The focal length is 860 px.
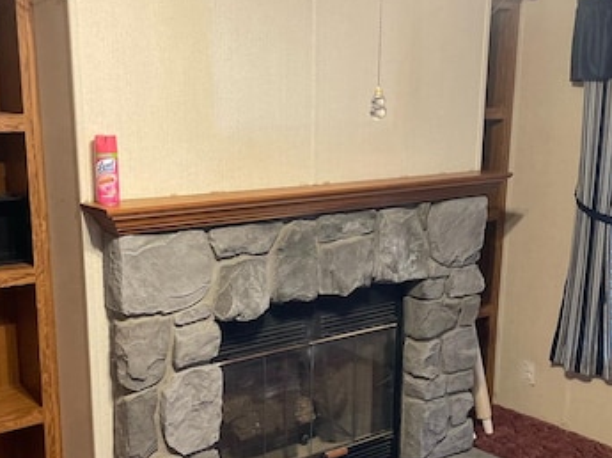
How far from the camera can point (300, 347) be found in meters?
3.22

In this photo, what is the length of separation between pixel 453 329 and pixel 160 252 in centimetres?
153

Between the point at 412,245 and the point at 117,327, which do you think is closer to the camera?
the point at 117,327

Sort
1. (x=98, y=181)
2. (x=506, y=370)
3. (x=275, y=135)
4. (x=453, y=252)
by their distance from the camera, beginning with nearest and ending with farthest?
(x=98, y=181)
(x=275, y=135)
(x=453, y=252)
(x=506, y=370)

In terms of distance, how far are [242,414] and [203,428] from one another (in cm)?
32

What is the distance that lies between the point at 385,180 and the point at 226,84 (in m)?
0.81

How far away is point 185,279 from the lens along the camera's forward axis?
268 cm

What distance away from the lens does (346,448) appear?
342 cm

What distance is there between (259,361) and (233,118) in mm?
902

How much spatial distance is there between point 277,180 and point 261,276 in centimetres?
34

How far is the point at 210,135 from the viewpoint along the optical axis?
2773 millimetres

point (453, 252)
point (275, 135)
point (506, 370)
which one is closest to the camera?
point (275, 135)

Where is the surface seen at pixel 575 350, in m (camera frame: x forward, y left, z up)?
(3.90, -1.23, -0.56)

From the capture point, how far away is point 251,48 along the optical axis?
9.29 feet

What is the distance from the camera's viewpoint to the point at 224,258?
278 centimetres

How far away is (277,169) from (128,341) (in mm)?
800

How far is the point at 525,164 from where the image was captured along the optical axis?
4.13 meters

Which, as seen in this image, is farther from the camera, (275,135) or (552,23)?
(552,23)

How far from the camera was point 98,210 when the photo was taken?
246cm

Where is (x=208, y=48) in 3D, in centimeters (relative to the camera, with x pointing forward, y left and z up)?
(273, 31, 56)

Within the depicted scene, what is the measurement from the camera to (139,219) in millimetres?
2486

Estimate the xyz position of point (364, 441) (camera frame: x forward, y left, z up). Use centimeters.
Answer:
(351, -24, -88)

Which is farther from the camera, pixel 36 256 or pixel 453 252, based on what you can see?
pixel 453 252
